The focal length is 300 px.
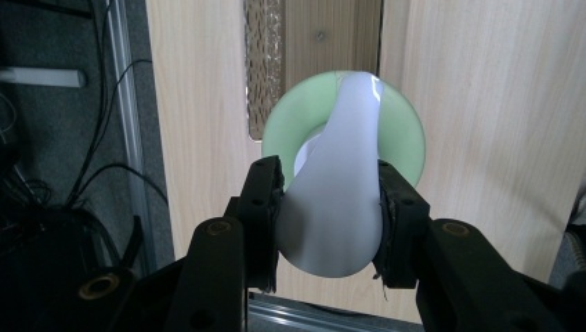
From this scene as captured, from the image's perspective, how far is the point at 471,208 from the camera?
1.358ft

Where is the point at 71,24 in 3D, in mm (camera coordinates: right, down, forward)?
(-896, -574, 1206)

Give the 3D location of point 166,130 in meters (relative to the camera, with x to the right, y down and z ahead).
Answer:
(-0.209, -0.058, 0.499)

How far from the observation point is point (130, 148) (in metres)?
1.303

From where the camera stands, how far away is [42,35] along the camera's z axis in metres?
1.253

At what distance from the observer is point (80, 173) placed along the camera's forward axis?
1.406 metres

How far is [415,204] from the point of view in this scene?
7.7cm

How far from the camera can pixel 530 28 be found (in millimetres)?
341

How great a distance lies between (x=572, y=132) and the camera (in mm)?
360

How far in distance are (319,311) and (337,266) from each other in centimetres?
110.8

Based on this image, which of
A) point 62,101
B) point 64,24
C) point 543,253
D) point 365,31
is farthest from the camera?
point 62,101

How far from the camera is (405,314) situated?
1.596 feet

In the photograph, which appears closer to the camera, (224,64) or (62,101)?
(224,64)

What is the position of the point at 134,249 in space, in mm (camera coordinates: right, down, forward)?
(-727, 391, 1378)

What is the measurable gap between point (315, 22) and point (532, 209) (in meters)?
0.381

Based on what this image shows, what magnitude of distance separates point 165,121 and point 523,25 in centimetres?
50.7

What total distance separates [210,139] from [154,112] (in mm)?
901

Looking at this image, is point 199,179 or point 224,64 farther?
point 199,179

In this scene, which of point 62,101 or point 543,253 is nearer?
point 543,253

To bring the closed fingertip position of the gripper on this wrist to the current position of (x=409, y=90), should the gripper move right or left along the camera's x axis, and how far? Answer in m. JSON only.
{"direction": "right", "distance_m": 0.144}

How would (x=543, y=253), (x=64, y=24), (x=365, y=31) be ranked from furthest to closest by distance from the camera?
(x=64, y=24)
(x=543, y=253)
(x=365, y=31)

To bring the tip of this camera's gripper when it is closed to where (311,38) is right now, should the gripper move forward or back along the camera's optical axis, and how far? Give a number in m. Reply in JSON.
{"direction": "forward", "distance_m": 0.287}

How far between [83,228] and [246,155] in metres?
1.412

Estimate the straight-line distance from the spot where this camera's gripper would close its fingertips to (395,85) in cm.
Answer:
32.7

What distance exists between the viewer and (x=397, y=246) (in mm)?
79

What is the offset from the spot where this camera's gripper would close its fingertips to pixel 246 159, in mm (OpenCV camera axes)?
(-82, -16, 365)

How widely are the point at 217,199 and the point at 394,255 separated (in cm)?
45.9
